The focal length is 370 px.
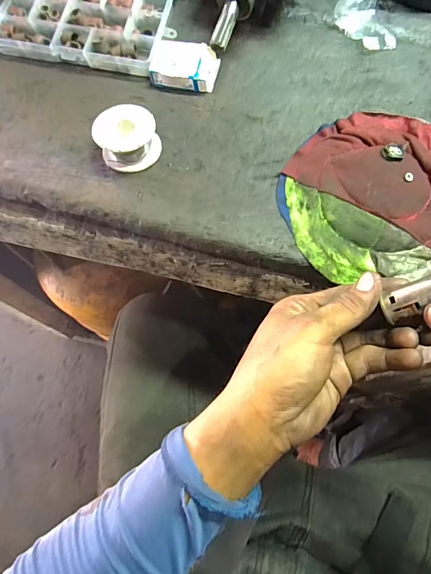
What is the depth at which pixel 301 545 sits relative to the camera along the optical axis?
41.6cm

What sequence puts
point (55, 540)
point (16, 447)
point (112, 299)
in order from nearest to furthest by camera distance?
1. point (55, 540)
2. point (112, 299)
3. point (16, 447)

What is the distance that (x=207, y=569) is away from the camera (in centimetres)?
39.1

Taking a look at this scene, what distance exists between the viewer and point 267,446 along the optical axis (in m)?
0.234

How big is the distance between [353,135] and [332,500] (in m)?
0.411

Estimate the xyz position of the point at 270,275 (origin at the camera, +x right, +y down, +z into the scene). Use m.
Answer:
(0.051, -0.011, 0.330)

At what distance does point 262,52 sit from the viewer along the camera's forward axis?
37.1 cm

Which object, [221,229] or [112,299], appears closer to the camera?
[221,229]

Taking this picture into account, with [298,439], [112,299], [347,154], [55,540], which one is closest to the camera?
[298,439]

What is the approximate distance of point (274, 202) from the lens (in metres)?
0.322

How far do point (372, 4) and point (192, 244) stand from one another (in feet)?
1.099

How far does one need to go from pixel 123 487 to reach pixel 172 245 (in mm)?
188

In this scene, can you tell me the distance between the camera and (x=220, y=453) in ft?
0.771

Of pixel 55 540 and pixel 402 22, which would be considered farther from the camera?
pixel 402 22

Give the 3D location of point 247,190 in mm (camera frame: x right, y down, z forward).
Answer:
(30, -88, 329)

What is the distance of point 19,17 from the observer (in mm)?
400

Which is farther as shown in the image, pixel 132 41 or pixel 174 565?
pixel 132 41

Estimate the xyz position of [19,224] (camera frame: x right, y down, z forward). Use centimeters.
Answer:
(-18.5, -6.2, 37.5)

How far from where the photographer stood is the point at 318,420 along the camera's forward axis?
246mm

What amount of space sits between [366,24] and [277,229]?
0.887 feet

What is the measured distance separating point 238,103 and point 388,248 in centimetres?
20.5

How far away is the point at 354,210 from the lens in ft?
0.977

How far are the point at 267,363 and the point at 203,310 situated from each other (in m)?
0.361
